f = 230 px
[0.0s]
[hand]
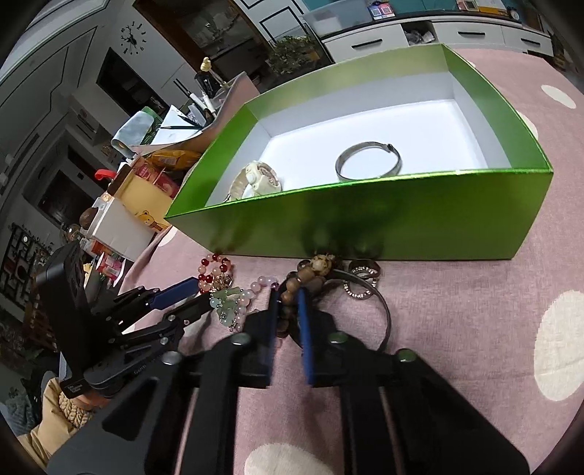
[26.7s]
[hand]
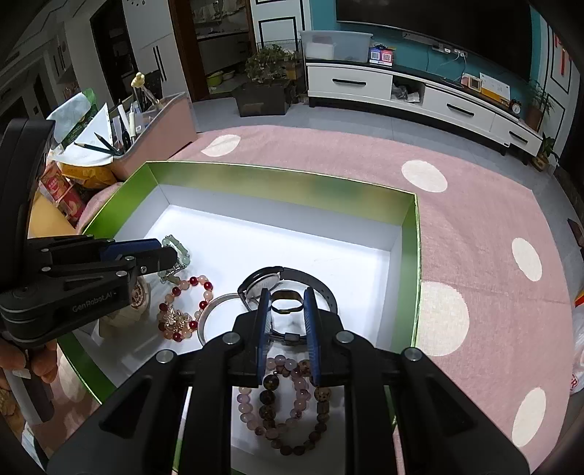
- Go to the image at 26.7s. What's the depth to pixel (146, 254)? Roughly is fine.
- 14 cm
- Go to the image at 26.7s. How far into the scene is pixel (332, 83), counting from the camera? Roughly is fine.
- 130 cm
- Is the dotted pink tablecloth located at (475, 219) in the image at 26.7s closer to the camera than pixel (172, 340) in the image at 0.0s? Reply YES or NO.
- NO
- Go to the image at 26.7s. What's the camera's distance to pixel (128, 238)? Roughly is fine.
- 21 cm
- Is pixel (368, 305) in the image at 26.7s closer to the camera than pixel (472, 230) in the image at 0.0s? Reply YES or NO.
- NO
